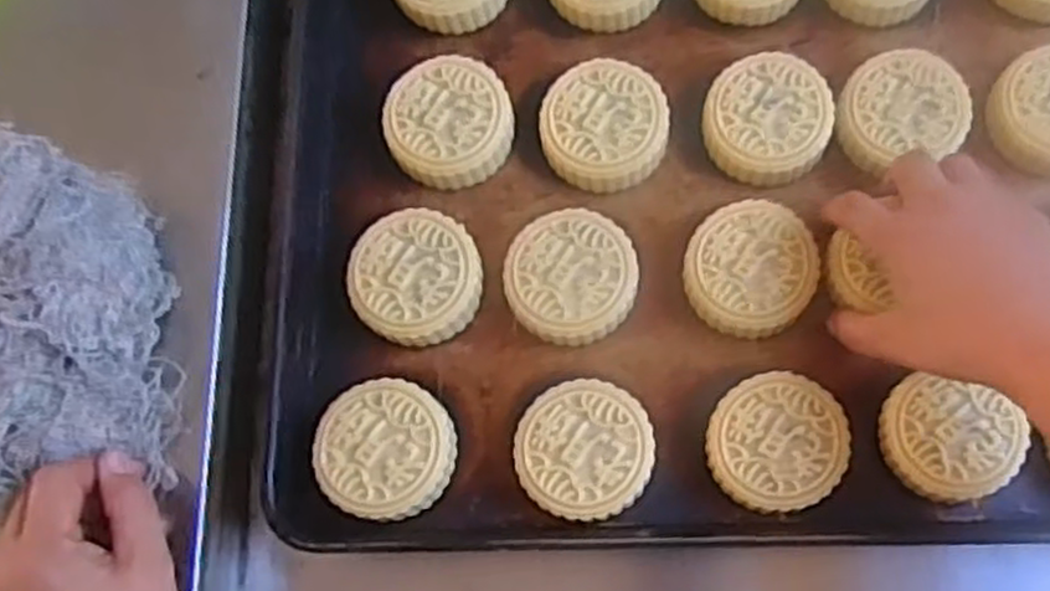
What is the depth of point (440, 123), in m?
0.509
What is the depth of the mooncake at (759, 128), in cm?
51.5
